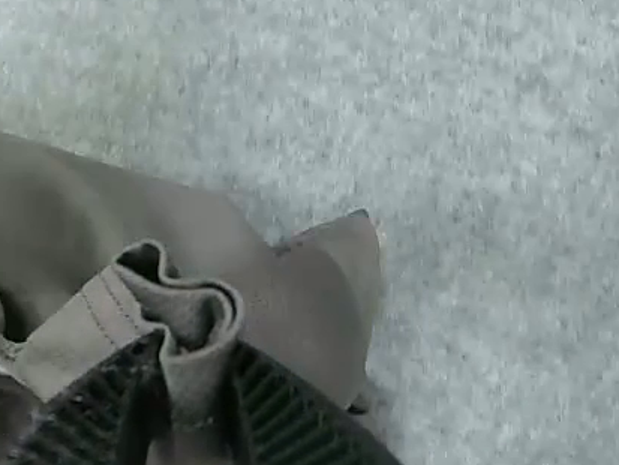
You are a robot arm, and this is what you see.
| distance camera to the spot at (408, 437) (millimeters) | 298 |
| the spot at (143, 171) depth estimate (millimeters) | 287 |
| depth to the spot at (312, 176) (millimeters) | 297 |
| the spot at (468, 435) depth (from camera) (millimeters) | 301 |
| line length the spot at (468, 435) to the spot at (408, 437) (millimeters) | 26 |
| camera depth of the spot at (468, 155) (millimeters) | 305 |
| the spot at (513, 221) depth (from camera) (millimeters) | 306 |
